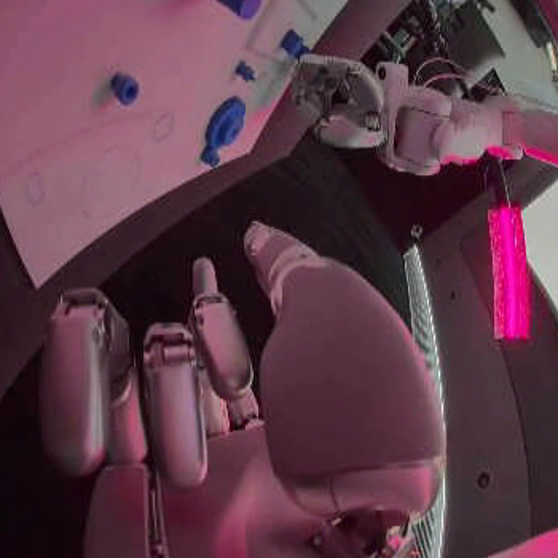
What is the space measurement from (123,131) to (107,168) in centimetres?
2.9

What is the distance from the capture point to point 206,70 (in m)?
0.16

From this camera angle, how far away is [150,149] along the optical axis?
17.0 centimetres

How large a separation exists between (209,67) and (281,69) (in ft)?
0.48

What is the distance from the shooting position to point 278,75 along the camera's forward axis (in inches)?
10.51

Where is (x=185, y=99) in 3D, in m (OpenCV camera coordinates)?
(-0.084, -0.137, 0.165)

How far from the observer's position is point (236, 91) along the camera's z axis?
22.3 centimetres

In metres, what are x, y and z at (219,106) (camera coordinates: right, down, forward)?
(-0.067, -0.163, 0.217)

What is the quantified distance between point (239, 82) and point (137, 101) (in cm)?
13.5

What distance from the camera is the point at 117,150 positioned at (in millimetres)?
133

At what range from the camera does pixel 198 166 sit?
0.28m

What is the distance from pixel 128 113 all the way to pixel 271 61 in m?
0.19

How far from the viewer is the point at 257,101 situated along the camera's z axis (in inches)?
11.11

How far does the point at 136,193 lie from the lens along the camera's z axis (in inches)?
7.58

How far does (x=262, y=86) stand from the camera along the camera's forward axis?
0.26 metres

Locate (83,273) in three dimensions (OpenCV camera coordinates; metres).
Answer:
(-0.228, -0.011, 0.188)
